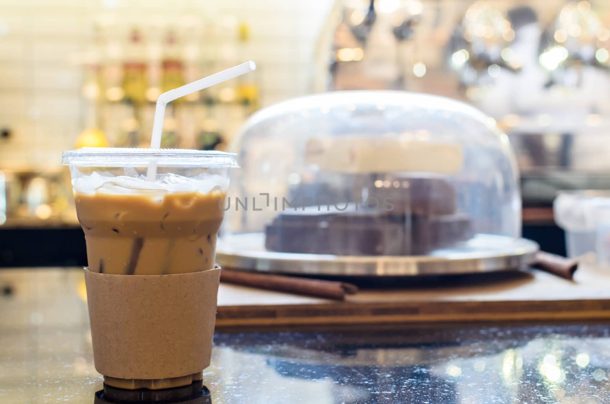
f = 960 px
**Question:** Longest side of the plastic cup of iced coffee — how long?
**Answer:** 0.15 meters

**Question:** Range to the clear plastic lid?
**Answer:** 0.58 meters

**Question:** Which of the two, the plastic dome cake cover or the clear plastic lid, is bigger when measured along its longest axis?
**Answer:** The plastic dome cake cover

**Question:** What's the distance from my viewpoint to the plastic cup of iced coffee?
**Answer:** 0.58 meters

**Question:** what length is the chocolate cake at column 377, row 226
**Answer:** 0.18 meters

